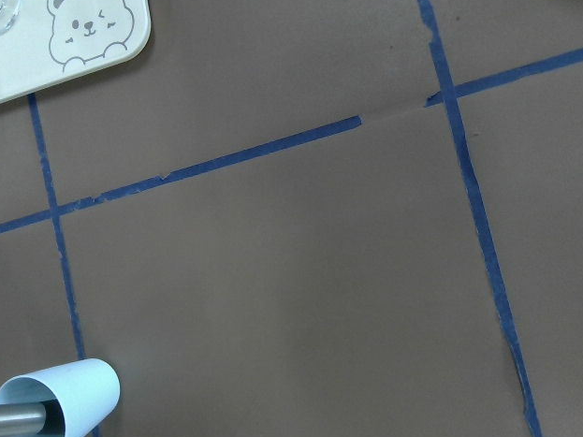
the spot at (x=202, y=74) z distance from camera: 0.41 metres
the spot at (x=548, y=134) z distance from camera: 0.33 metres
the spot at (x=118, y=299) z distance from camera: 0.43 metres
